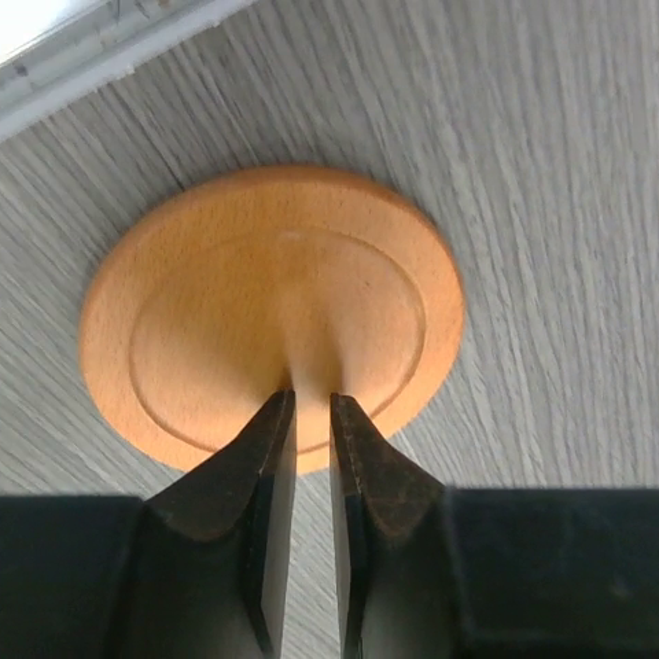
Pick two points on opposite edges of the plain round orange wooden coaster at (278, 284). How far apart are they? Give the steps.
Real span ≈ 8.6 cm
Edge pixels: (82, 312), (461, 325)
Span in pixels = √((461 - 82)² + (325 - 312)²) = 379 px
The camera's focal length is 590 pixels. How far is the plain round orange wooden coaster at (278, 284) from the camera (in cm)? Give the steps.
Depth = focal length × real span / span in pixels = 590 × 8.6 / 379 = 13.4 cm
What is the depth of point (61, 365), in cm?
13.7
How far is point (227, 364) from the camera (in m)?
0.14
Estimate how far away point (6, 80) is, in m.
0.11
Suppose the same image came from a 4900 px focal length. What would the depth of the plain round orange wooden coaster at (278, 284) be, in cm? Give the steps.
Depth = focal length × real span / span in pixels = 4900 × 8.6 / 379 = 111.2 cm
